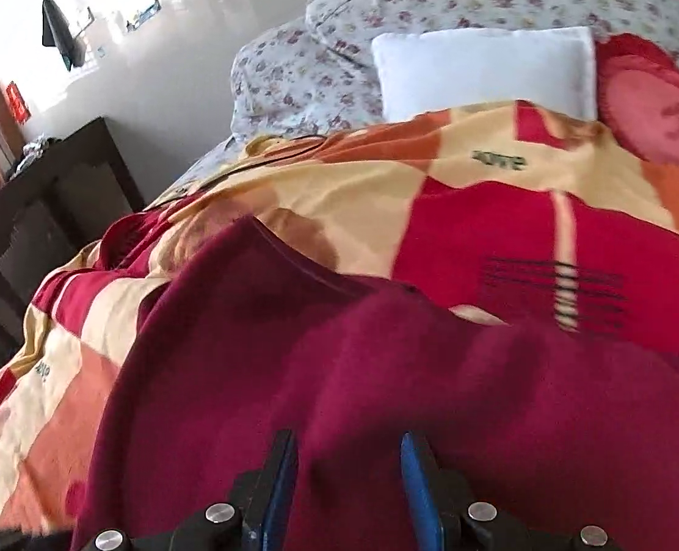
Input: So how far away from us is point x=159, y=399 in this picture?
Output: about 0.15 m
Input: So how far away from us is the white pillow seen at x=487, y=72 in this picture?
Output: about 0.53 m
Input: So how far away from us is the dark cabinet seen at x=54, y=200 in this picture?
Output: about 1.81 m
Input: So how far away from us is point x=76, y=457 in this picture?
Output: about 0.22 m
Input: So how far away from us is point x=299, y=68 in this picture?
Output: about 0.75 m
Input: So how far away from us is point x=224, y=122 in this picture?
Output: about 1.29 m
